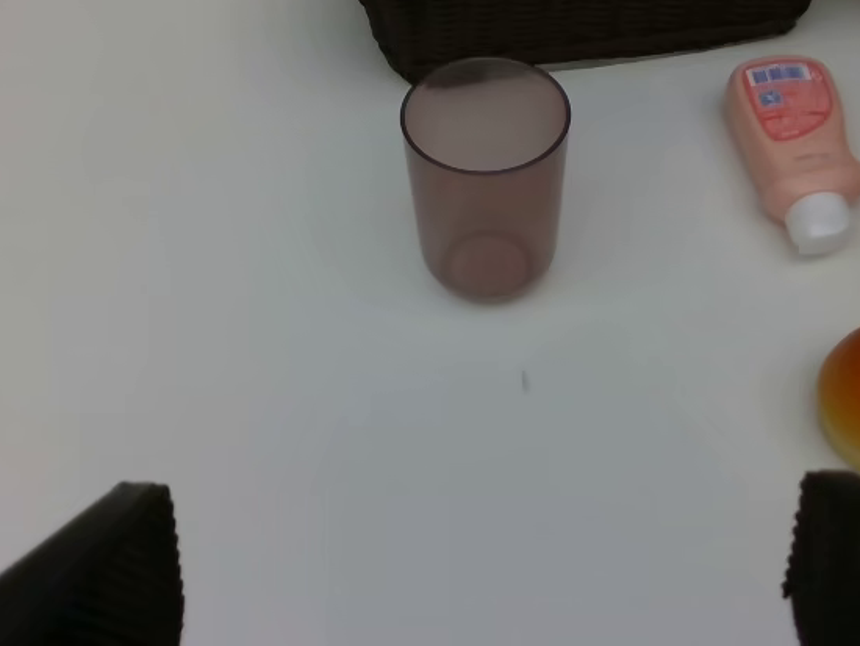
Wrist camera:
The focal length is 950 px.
If a robot asked for the leftmost of the tube at column 795, row 146 and the cup at column 485, row 177 picked the tube at column 795, row 146, did it make a mistake? -> Yes.
Suppose two copies of the tube at column 795, row 146 slid sideways at the same speed in opposite directions. Which way, left or right, is the one that exits the photo last going? -> Left.
